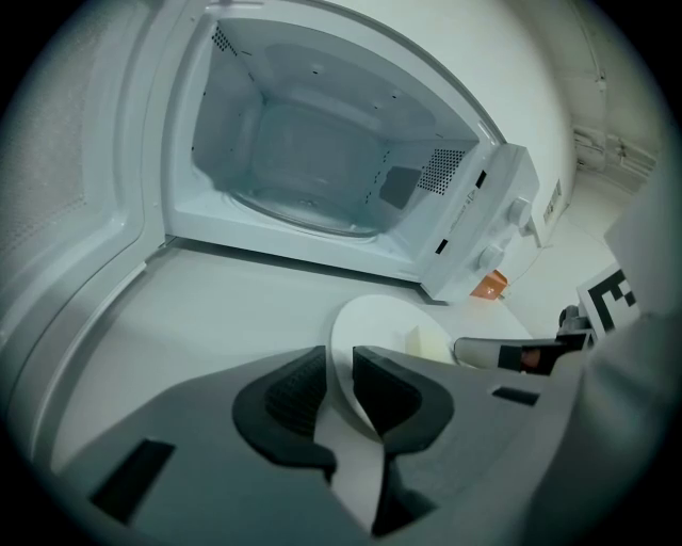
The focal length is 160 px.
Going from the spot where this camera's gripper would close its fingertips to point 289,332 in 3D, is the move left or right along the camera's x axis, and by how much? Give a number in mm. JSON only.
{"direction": "left", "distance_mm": 47}

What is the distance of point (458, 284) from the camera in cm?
20.4

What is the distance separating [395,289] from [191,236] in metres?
0.259

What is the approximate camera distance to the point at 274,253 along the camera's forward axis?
0.159 metres

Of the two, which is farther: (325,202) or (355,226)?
(325,202)

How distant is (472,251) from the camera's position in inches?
6.65

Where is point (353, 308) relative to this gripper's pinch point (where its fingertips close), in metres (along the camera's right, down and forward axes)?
(0.006, -0.017, 0.042)

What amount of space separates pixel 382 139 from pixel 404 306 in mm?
355

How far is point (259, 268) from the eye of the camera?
0.536ft

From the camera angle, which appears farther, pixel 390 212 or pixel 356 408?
pixel 390 212

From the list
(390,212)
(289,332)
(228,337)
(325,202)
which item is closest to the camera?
(228,337)

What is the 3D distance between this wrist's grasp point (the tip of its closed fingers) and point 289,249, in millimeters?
108

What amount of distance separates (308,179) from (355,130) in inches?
6.01

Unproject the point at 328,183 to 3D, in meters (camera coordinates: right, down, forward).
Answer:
(-0.024, -0.206, 0.353)

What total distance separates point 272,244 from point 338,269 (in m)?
0.094

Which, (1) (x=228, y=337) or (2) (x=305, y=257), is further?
(2) (x=305, y=257)

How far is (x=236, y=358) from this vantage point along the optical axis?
0.086 meters

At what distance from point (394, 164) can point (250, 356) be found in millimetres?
368

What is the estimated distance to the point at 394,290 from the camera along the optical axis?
0.225 meters

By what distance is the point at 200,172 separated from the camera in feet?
0.467

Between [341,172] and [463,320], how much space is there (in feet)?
1.284

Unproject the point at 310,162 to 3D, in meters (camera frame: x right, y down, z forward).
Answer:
(-0.063, -0.242, 0.318)

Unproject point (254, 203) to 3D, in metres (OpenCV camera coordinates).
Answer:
(-0.090, -0.072, 0.152)

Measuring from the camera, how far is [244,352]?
9.2 centimetres

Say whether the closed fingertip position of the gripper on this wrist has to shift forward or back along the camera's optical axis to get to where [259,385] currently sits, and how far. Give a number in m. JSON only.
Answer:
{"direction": "back", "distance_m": 0.053}

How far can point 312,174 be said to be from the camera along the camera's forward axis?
334 mm

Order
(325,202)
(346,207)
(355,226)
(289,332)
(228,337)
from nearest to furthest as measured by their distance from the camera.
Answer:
(228,337), (289,332), (355,226), (325,202), (346,207)
